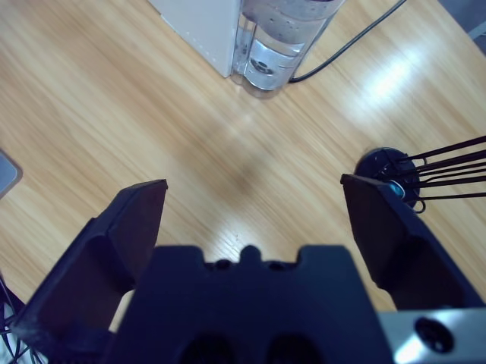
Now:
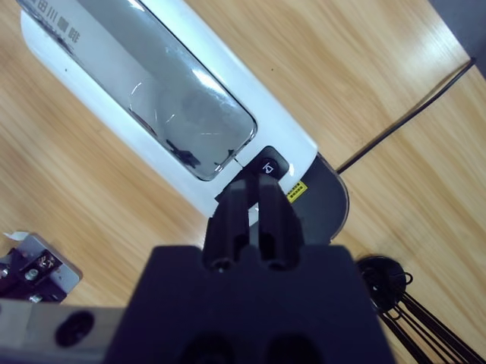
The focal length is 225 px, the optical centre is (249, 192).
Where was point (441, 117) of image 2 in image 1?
[411, 22]
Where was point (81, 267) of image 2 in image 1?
[21, 161]
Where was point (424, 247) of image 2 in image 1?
[426, 141]
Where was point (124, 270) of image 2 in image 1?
[84, 166]
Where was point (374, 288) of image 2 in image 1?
[390, 181]
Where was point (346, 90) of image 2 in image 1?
out of view
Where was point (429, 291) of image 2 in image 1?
[442, 192]
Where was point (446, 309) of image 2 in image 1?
[463, 214]
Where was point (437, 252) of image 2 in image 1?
[439, 147]
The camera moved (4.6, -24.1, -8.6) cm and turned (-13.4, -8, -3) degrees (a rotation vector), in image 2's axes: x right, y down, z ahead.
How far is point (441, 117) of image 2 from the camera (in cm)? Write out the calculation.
In image 1: (411, 22)
Lens distortion: too large to triangulate
Estimated depth ≈ 34.9 cm
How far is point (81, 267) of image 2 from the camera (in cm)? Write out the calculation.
In image 1: (21, 161)
Lens distortion: too large to triangulate
Estimated depth ≈ 37.4 cm
